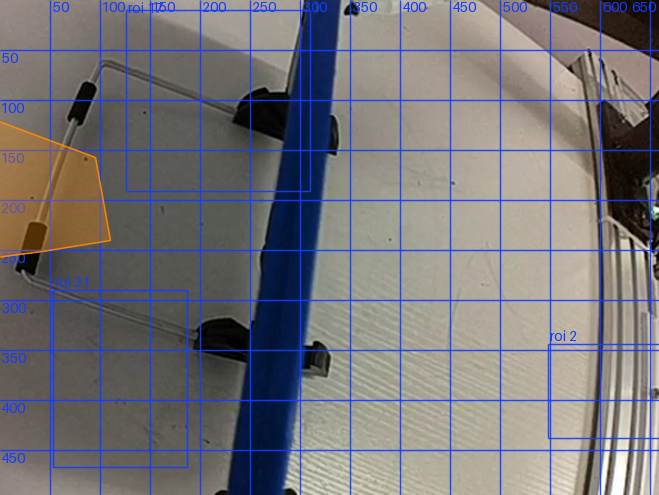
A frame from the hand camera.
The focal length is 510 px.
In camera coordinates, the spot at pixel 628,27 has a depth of 13.5 cm.
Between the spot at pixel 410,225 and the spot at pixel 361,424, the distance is 14.8 cm.
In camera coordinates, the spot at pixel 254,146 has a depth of 33.2 cm.
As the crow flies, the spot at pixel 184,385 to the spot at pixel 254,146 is 16.4 cm.
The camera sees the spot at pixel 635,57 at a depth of 62.3 cm.
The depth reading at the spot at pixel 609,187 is 50.3 cm.
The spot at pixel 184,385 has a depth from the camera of 25.0 cm.
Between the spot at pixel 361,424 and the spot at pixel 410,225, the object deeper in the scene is the spot at pixel 410,225.
